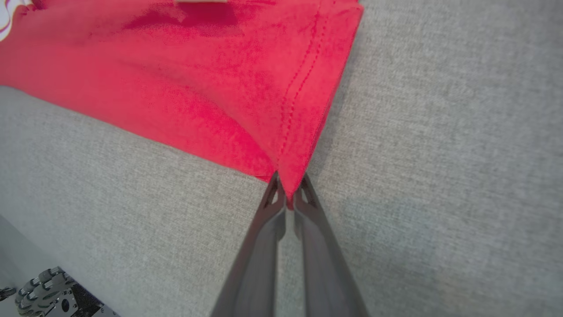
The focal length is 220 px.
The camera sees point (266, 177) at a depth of eleven centimetres.
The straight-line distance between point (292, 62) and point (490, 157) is nine centimetres.
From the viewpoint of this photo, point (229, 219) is eleven centimetres away.
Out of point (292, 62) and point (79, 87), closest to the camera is point (292, 62).
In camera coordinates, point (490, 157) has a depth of eight centimetres.
